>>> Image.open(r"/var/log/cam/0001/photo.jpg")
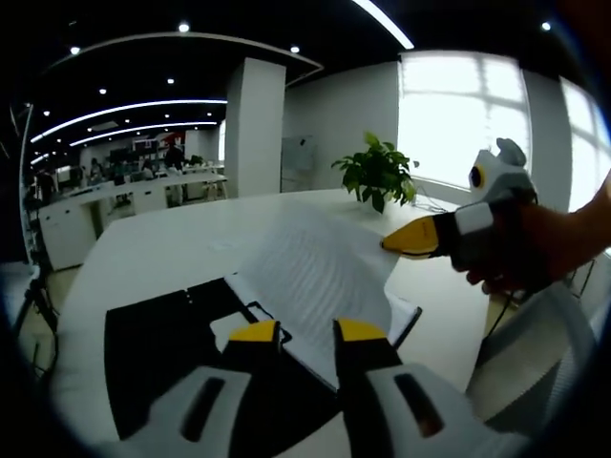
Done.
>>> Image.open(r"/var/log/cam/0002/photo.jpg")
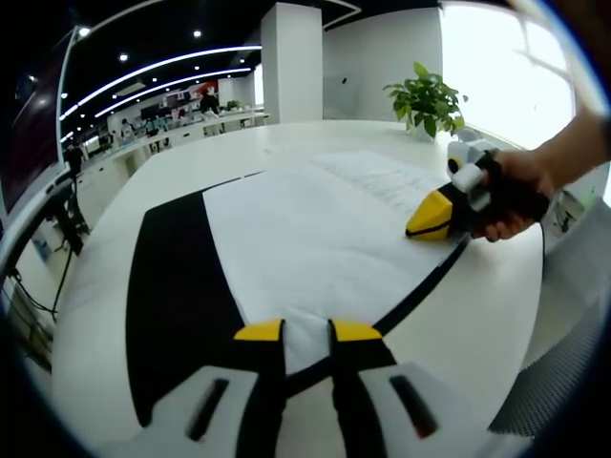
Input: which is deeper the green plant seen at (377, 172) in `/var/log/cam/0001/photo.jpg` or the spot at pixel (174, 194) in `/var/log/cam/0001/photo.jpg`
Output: The more distant is the spot at pixel (174, 194) in `/var/log/cam/0001/photo.jpg`.
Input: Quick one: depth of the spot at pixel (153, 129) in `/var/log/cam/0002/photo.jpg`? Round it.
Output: The spot at pixel (153, 129) in `/var/log/cam/0002/photo.jpg` sits about 3.6 m away.
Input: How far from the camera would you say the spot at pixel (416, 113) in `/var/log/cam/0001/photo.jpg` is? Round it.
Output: It's 2.0 m away.
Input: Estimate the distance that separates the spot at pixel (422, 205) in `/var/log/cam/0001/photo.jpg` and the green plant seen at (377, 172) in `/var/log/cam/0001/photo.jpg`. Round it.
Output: Looks like 0.6 m.
